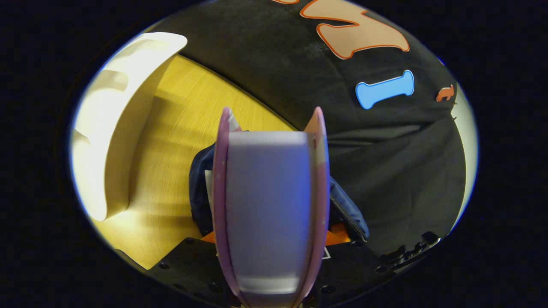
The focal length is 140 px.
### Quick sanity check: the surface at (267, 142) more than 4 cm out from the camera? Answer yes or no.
Yes

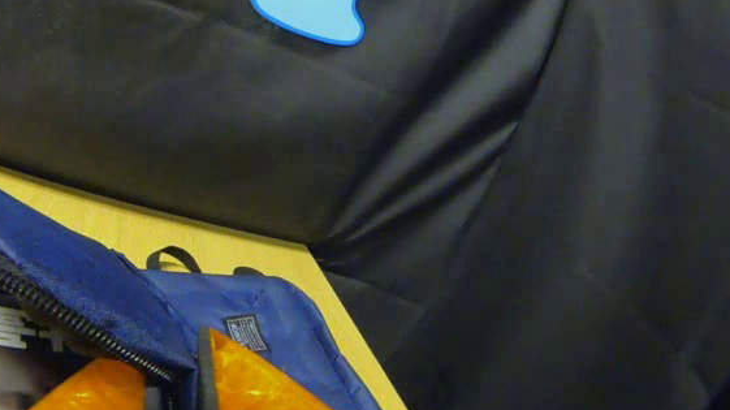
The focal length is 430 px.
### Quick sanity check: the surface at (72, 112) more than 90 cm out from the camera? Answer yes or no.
No

